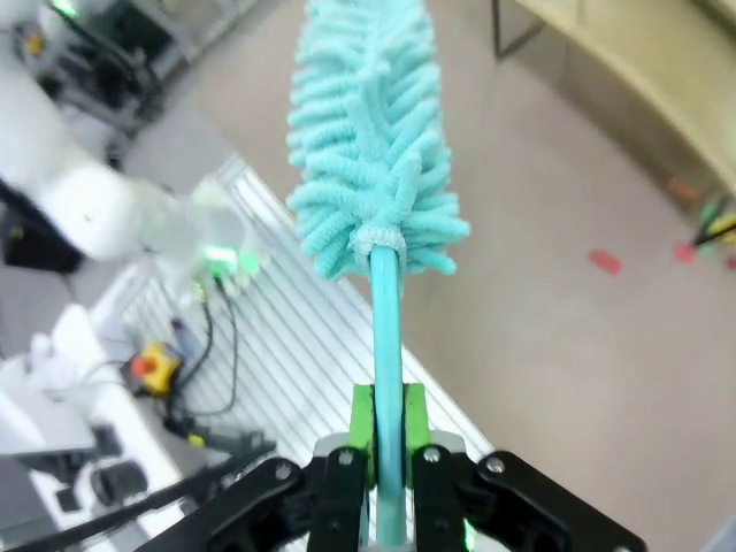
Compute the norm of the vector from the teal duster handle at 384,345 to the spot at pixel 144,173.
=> approximately 82 inches
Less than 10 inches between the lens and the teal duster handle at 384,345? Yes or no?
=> yes
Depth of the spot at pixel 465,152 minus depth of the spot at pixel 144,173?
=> approximately -50 inches
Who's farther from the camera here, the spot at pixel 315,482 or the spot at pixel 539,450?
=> the spot at pixel 539,450
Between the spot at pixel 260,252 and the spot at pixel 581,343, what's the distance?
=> approximately 22 inches
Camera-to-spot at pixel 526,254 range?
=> approximately 20 inches
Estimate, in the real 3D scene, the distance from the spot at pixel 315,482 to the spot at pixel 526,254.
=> approximately 19 inches
